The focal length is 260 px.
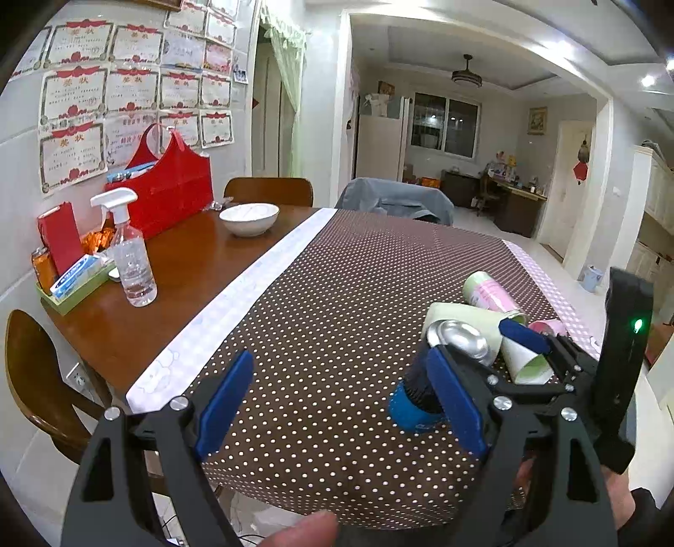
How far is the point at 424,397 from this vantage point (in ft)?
0.674

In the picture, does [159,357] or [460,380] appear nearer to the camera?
[460,380]

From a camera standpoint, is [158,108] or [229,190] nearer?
[158,108]

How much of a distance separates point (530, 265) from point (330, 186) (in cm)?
210.5

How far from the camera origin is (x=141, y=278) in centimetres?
36.6

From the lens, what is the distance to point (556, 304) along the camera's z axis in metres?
0.455

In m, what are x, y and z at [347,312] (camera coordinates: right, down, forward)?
(0.012, 0.049, 0.405)

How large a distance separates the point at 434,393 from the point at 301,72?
263.1 cm

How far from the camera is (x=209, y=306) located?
1.280 ft

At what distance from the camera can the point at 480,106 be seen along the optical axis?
3.596 metres

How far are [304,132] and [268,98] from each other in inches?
19.55

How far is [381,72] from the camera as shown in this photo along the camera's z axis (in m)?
3.620

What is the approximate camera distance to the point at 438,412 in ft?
0.684

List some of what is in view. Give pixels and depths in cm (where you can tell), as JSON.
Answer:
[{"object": "white bowl", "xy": [250, 218]}, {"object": "red bag", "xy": [169, 194], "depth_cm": 67.7}, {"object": "green tray", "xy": [78, 293]}, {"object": "spray bottle", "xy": [133, 261], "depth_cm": 34.7}]

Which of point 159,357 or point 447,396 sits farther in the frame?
point 159,357

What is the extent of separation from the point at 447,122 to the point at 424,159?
920mm

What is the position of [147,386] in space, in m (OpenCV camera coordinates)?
(-0.244, 0.134, 0.240)

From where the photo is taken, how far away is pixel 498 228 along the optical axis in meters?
3.480
